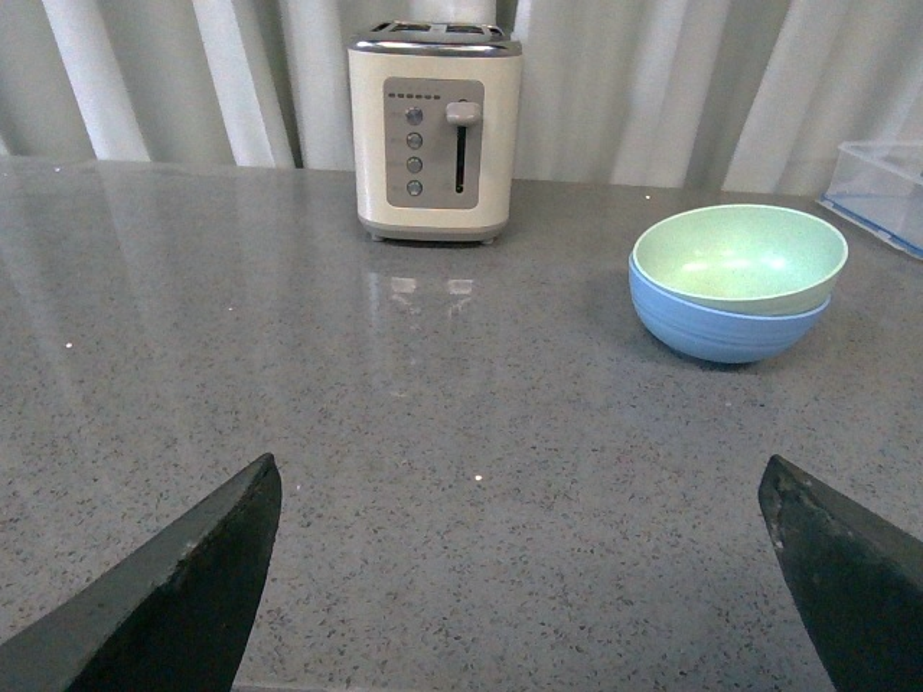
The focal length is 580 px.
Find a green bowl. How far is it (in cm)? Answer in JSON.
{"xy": [736, 258], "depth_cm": 44.9}
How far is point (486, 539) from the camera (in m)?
0.269
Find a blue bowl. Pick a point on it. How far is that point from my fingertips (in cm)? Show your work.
Where the fingertips would meet: at (511, 475), depth ~ 10.2 cm
Blue bowl: at (703, 332), depth ~ 37.5 cm
Forward = object depth - fingertip depth = 37.5 - 10.2 = 27.3 cm
Right of the fingertips ~ 14.9 cm
Down from the fingertips ~ -3.6 cm
Total distance = sqrt(forward**2 + right**2 + down**2) = sqrt(27.3**2 + 14.9**2 + (-3.6)**2) = 31.3 cm
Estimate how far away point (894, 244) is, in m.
0.640
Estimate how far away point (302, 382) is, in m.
0.374
